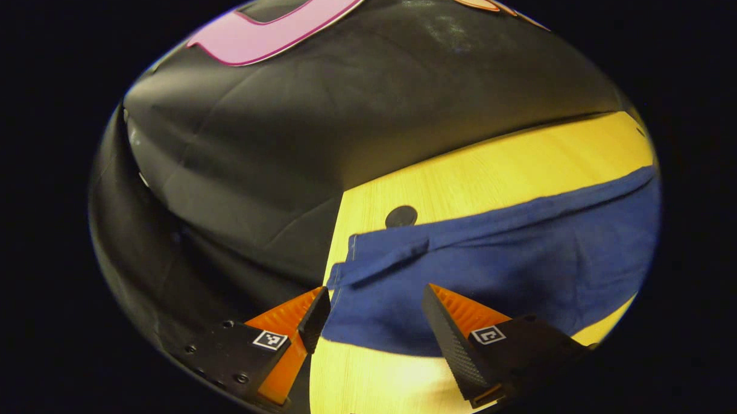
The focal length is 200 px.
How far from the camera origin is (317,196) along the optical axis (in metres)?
0.338

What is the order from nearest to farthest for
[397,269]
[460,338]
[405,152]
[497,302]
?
[460,338] < [497,302] < [397,269] < [405,152]

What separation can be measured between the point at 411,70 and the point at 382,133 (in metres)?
0.110

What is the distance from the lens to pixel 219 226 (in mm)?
328

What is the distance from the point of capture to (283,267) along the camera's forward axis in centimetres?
41.5

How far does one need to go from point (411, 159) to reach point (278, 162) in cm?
20.9

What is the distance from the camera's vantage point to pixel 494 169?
207 mm

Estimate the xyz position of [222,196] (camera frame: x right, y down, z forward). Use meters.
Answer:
(-0.285, -0.025, 0.299)

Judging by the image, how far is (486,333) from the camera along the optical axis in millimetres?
58

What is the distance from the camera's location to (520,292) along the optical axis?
109 millimetres

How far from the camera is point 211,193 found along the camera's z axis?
289 millimetres

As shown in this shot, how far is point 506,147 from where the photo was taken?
217 mm

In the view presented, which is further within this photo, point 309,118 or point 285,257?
point 285,257

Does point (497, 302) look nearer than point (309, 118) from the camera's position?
Yes

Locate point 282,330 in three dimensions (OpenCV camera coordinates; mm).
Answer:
(-45, 72, 73)

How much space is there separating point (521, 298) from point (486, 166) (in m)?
0.189

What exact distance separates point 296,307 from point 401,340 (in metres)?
0.105

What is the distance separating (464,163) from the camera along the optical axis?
0.242 meters

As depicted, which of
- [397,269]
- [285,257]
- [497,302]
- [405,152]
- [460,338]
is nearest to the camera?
[460,338]

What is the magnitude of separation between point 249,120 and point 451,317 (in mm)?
329

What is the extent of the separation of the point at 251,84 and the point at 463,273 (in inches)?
14.14

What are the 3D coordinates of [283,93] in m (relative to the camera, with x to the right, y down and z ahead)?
(-0.111, -0.170, 0.193)

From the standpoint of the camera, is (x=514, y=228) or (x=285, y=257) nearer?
(x=514, y=228)
